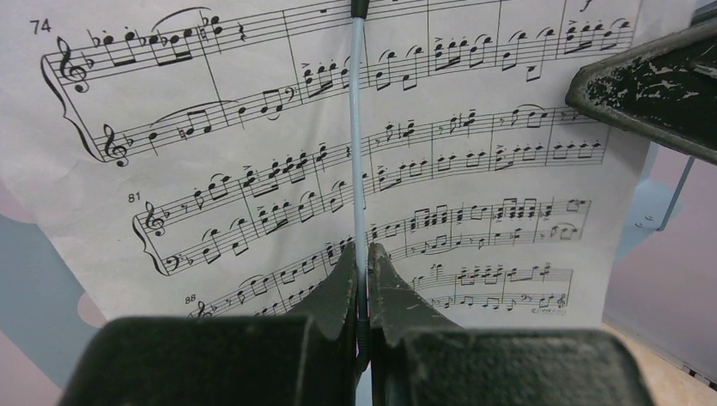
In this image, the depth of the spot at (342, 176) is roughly 0.14 m.
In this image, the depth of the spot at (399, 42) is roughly 0.13 m.
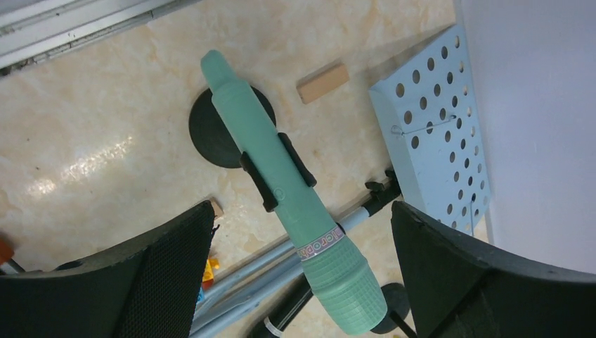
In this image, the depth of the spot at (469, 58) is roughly 0.53 m.
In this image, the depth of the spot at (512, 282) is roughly 0.06 m.
